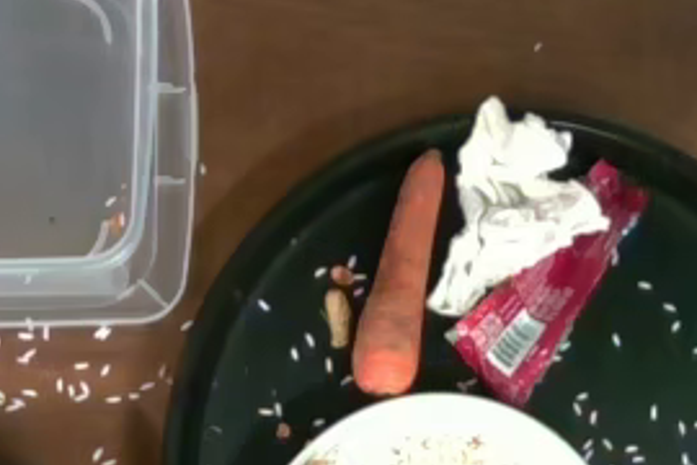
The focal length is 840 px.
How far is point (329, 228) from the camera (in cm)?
41.2
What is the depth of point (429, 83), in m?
0.44
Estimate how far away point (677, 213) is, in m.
0.45
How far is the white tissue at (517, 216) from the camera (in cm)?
41.0
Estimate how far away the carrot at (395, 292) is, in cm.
41.8
